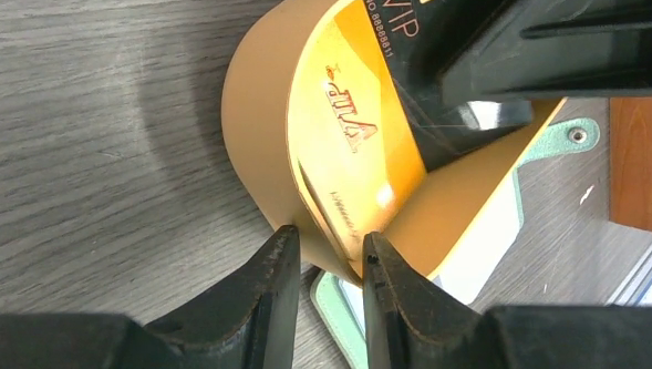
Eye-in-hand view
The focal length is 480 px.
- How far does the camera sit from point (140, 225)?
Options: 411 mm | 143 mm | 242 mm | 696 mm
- 143 mm
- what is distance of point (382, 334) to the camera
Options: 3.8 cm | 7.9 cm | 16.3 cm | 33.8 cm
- 7.9 cm
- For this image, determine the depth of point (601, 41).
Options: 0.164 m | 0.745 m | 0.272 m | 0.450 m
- 0.164 m
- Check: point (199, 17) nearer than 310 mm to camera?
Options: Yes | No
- Yes
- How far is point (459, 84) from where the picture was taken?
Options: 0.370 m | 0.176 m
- 0.176 m
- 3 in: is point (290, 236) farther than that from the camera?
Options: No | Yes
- Yes
